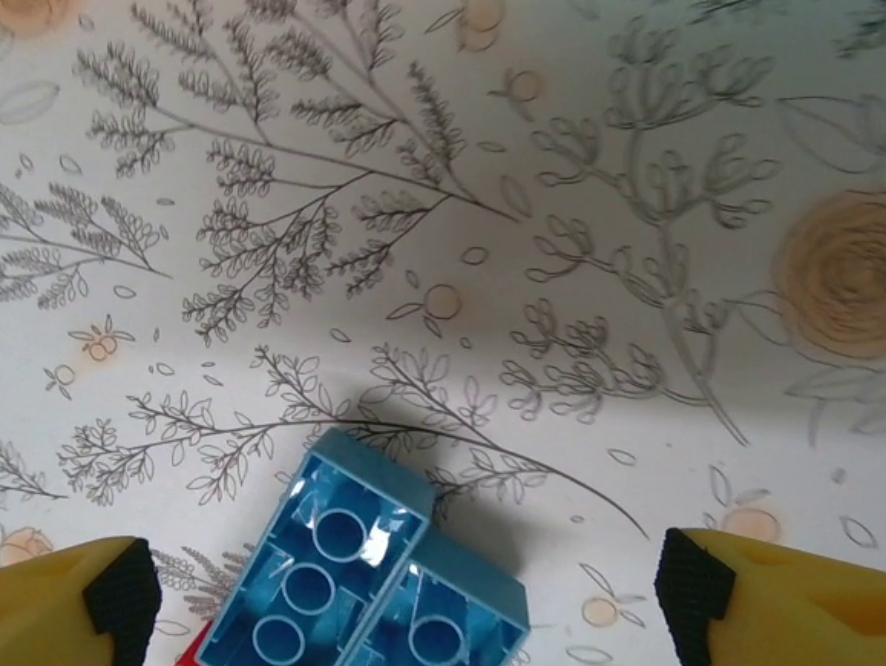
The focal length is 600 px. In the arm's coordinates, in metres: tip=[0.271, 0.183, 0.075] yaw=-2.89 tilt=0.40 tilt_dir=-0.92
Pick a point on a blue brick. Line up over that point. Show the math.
Blue brick: at (345, 528)
Where the gripper would land: (443, 452)
Error right in the picture: about -0.022 m
Error up in the picture: about -0.014 m
Picture right, in the arm's axes = (cos(yaw), sin(yaw)) = (cos(-2.89), sin(-2.89)) = (-0.969, -0.249)
Picture up, in the arm's axes = (-sin(yaw), cos(yaw)) = (0.249, -0.969)
Move = error right * picture right + error up * picture up = -0.022 * (-0.969, -0.249) + (-0.014) * (0.249, -0.969) = (0.018, 0.019) m
Target = tip + move = (0.271, 0.183) + (0.018, 0.019) = (0.289, 0.202) m
Length of the move = sqrt(0.018^2 + 0.019^2) = 0.026 m
Lined up already (within 0.02 m)? 0.026 >= 0.02, so no
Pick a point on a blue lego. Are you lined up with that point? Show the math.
Blue lego: at (445, 636)
Where the gripper would land: (443, 452)
Error right in the picture: about 0.001 m
Error up in the picture: about -0.041 m
Picture right, in the arm's axes = (cos(yaw), sin(yaw)) = (cos(-2.89), sin(-2.89)) = (-0.969, -0.249)
Picture up, in the arm's axes = (-sin(yaw), cos(yaw)) = (0.249, -0.969)
Move = error right * picture right + error up * picture up = 0.001 * (-0.969, -0.249) + (-0.041) * (0.249, -0.969) = (-0.011, 0.039) m
Target = tip + move = (0.271, 0.183) + (-0.011, 0.039) = (0.260, 0.222) m
Length of the move = sqrt((-0.011)^2 + 0.039^2) = 0.041 m
Lined up (within 0.02 m)? 0.041 >= 0.02, so no
